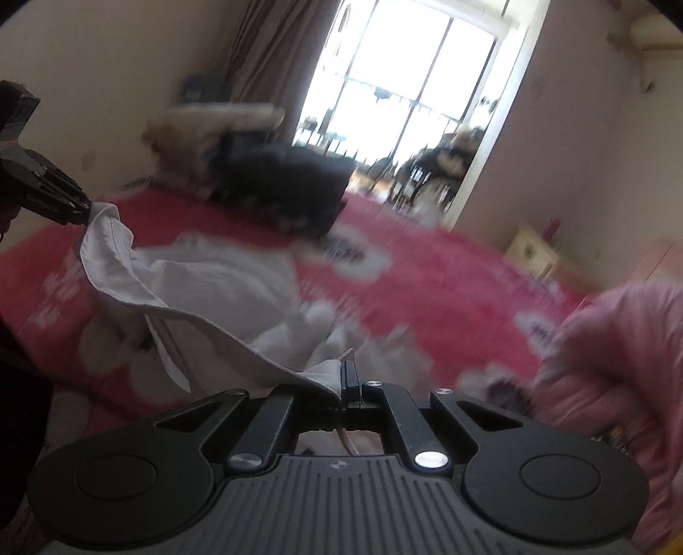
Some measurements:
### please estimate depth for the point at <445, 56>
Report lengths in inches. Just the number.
103.5

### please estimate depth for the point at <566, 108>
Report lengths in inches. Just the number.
54.1

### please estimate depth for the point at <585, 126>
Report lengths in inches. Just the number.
54.5

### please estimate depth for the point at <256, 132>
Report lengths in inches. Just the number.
27.0

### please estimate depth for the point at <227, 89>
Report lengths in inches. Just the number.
60.1

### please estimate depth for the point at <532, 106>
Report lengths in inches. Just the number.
56.8

